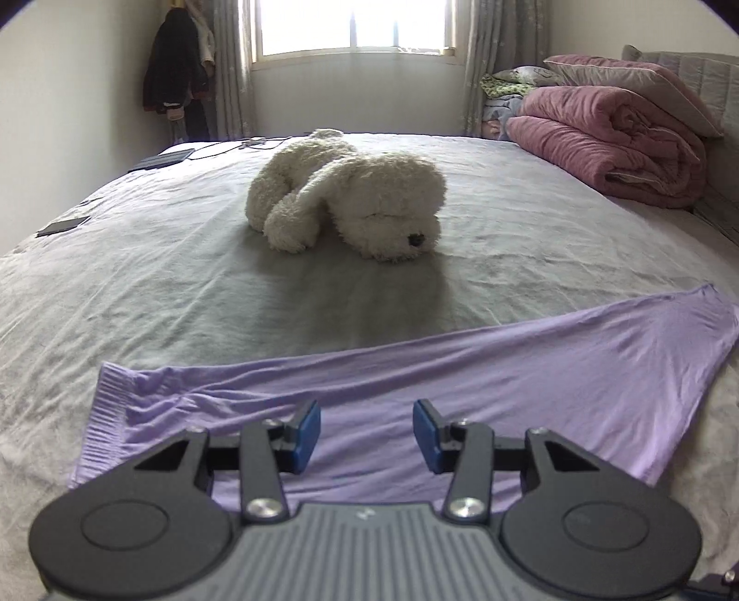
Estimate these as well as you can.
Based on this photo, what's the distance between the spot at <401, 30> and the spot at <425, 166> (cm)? 235.1 cm
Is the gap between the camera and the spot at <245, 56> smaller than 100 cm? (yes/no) No
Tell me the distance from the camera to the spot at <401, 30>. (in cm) 172.8 cm
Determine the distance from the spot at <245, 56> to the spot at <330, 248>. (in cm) 222.8 cm
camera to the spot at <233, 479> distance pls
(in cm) 15.6 cm
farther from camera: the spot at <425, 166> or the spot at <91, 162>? The spot at <91, 162>
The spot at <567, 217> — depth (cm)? 49.3 cm
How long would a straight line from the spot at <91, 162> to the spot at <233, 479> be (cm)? 203.5 cm
